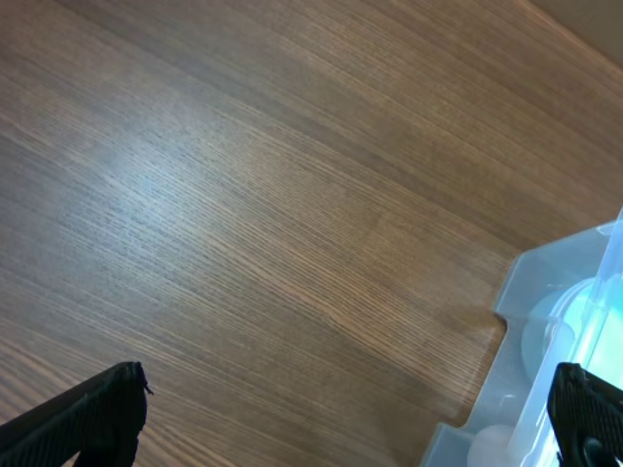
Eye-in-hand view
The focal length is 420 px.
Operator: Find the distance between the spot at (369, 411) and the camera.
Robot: It's 32.7 cm away.
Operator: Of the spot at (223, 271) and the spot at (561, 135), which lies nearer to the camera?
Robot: Pretty sure it's the spot at (223, 271).
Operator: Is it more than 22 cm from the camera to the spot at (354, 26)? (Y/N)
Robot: Y
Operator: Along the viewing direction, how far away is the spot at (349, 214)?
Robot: I'd say 35.0 cm.
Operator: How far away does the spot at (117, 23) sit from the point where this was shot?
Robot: It's 35.1 cm away.
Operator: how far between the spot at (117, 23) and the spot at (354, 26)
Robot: ~19.7 cm
